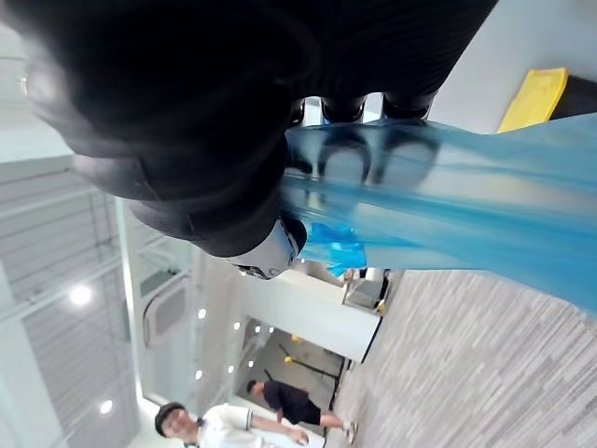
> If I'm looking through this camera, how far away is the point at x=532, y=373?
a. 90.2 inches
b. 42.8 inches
b
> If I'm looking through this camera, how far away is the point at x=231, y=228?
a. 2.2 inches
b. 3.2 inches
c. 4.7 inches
b
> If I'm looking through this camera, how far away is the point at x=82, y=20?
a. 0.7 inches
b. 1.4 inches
b
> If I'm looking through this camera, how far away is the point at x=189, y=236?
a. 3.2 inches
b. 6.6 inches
a
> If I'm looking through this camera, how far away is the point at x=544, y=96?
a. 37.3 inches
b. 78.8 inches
a
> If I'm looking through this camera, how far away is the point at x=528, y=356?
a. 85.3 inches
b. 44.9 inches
b
